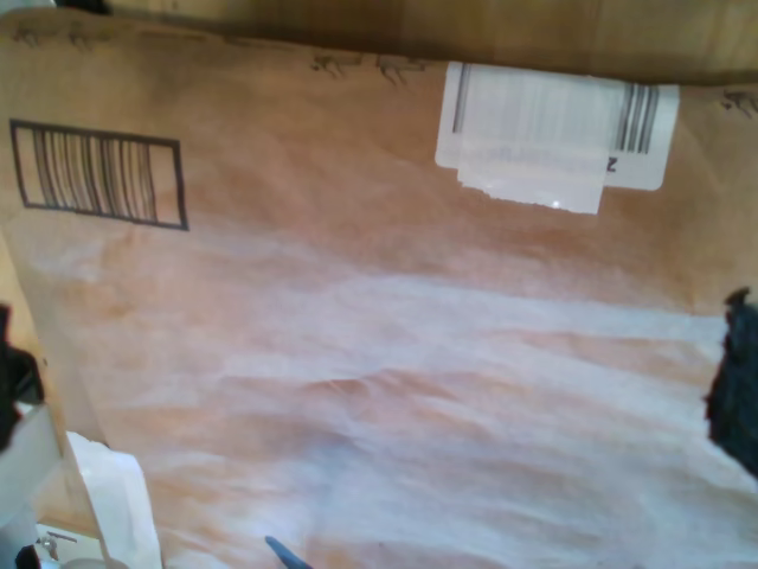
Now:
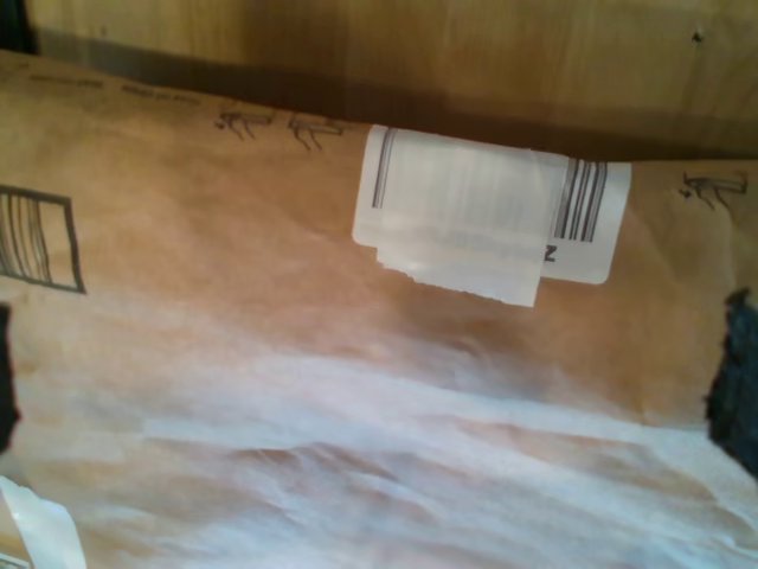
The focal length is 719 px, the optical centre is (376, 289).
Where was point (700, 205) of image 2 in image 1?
[739, 115]
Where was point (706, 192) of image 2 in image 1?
[744, 103]
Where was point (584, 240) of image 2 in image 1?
[641, 151]
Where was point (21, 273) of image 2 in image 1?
[128, 214]
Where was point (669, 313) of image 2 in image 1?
[716, 211]
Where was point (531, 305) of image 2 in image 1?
[595, 212]
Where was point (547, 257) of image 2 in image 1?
[609, 168]
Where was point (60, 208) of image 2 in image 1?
[169, 150]
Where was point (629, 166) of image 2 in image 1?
[677, 86]
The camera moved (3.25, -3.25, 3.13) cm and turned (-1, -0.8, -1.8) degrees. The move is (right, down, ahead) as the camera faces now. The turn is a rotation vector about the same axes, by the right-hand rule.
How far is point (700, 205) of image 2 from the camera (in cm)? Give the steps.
In image 1: (739, 115)
Lens distortion: small
With the camera's turn undone = (739, 115) rotated by (1, 0.8, 1.8) degrees = (759, 112)
Disparity in y = 112 − 205 = -93 px
Pixels from centre = 112 − 289 = -177 px
Depth = (focal length × move down − pixels from centre × move ahead) ÷ disparity = (719 × (-3.25) − (-177) × 3.13) ÷ (-93) = (-2336.75 − (-554.01)) ÷ (-93) = -1782.74 ÷ (-93) = 19.2 cm
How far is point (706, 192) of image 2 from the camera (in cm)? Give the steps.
In image 1: (744, 103)
Lens distortion: small
With the camera's turn undone = (744, 103) rotated by (1, 0.8, 1.8) degrees = (764, 100)
Disparity in y = 100 − 192 = -92 px
Pixels from centre = 100 − 289 = -189 px
Depth = (focal length × move down − pixels from centre × move ahead) ÷ disparity = (719 × (-3.25) − (-189) × 3.13) ÷ (-92) = (-2336.75 − (-591.57)) ÷ (-92) = -1745.18 ÷ (-92) = 19.0 cm
